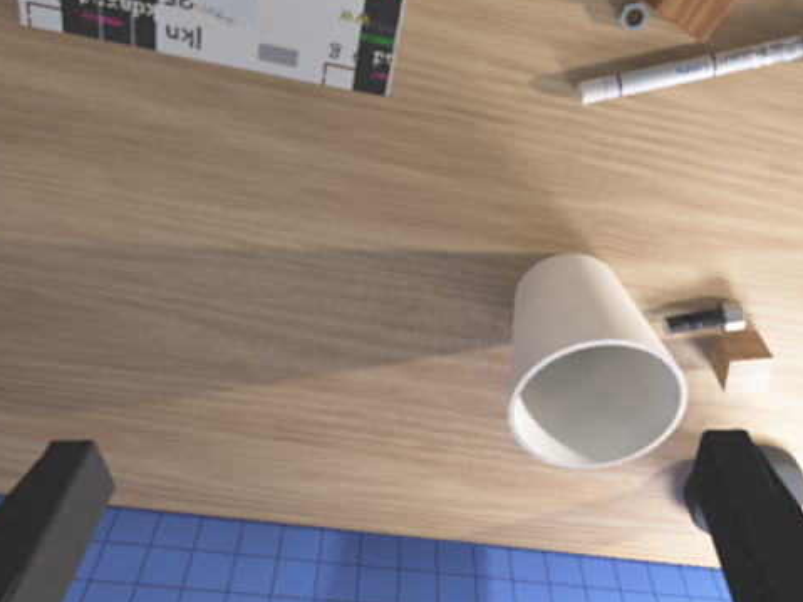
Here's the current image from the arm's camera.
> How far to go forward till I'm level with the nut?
27 centimeters
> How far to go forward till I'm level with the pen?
27 centimeters
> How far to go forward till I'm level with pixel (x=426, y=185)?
27 centimeters
